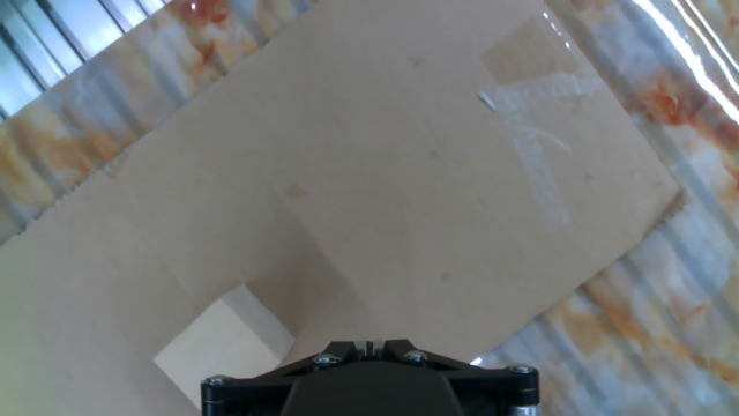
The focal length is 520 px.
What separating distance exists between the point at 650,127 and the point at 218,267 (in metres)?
0.350

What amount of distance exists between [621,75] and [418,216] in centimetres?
19.1

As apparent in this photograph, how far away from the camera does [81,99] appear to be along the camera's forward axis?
1.349ft

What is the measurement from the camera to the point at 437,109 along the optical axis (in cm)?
40.0

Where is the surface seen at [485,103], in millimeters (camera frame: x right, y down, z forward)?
(85, -86, 399)

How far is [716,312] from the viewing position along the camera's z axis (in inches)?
15.94

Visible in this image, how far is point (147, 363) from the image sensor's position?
0.405 metres

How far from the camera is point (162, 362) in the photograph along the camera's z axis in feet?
1.126

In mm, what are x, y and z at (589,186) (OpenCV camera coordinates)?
(164, -22, 399)

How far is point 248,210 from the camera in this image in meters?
0.403

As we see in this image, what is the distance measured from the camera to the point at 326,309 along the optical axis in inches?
15.87

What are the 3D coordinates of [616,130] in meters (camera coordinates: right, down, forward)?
(0.185, -0.065, 0.400)

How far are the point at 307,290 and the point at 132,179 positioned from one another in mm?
161

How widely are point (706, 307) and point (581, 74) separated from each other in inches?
8.06

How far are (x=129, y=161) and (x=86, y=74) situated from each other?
7.8 centimetres

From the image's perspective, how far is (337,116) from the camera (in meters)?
0.402

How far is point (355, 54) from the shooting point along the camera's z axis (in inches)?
15.84

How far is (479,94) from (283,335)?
9.23 inches
